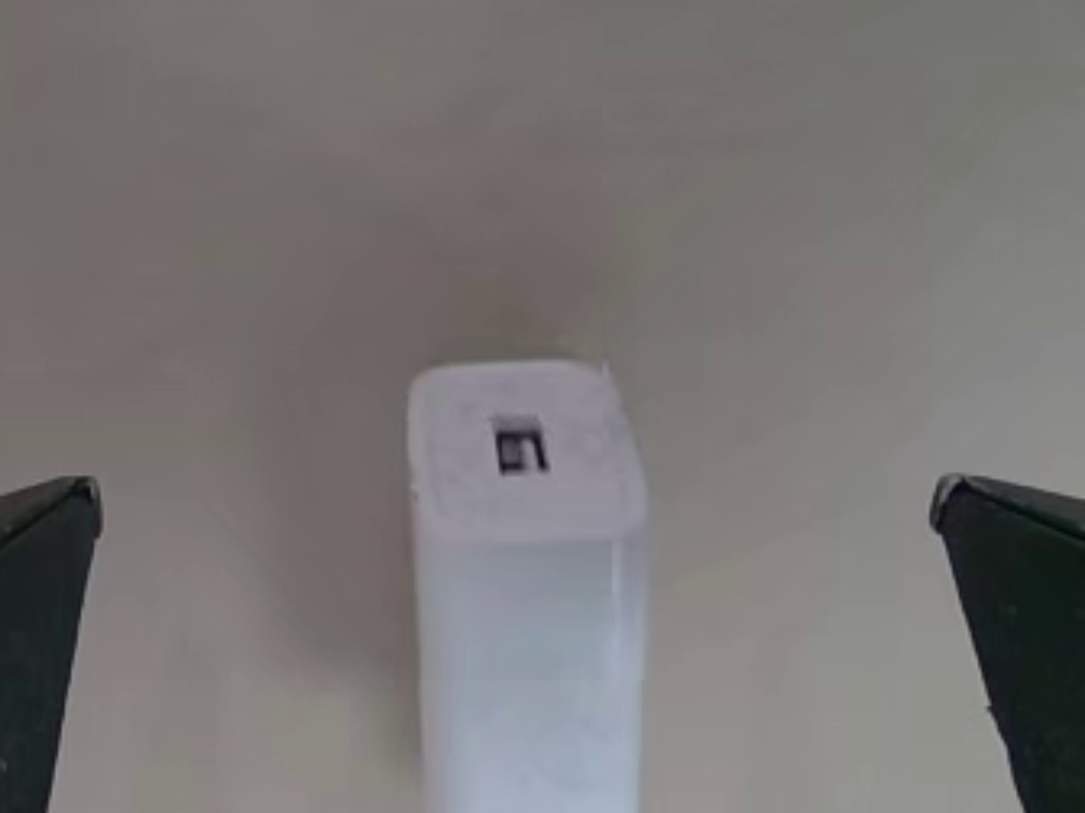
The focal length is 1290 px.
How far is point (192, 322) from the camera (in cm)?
14.1
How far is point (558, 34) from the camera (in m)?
0.129
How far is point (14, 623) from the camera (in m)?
0.084
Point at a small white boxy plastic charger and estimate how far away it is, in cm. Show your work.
Location: (526, 633)
Endpoints: (418, 635), (645, 624)
Size in the image = √((645 - 418)² + (635 - 624)²) = 227 px
Actual size ≈ 2.1 cm
Depth = focal length · actual size / size in the image = 1290 · 2.1 / 227 = 11.9 cm
